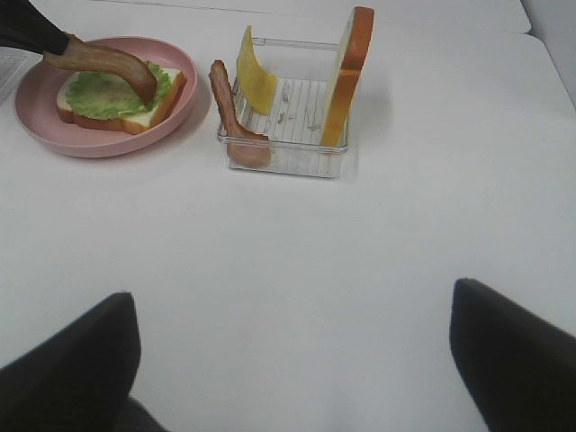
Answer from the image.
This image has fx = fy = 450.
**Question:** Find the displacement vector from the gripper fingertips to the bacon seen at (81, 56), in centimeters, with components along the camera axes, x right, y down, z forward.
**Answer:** (-21.3, -17.9, 34.8)

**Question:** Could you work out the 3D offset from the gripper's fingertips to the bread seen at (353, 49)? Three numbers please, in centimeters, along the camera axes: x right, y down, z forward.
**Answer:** (5.9, -16.9, 29.4)

